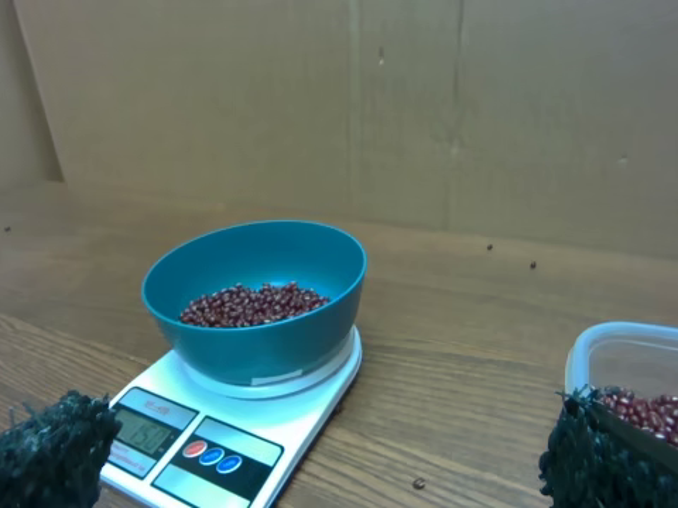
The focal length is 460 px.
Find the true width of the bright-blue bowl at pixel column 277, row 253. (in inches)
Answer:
roughly 6.2 inches
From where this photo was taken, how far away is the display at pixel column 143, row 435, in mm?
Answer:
roughly 317 millimetres
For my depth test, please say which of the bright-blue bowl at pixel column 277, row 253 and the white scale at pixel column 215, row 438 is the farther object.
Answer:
the bright-blue bowl
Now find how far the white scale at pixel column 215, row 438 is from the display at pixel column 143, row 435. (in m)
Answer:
roughly 0.054 metres
